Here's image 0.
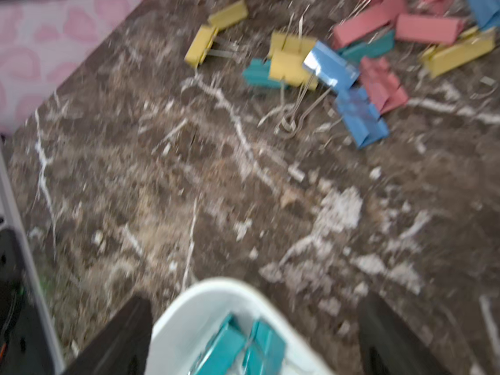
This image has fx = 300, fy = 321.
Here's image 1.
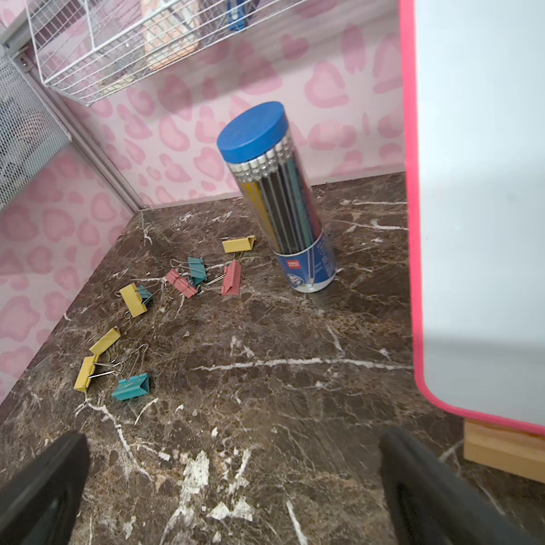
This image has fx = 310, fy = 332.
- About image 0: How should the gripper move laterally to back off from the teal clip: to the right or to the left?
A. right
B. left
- B
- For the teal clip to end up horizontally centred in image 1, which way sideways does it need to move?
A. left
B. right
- B
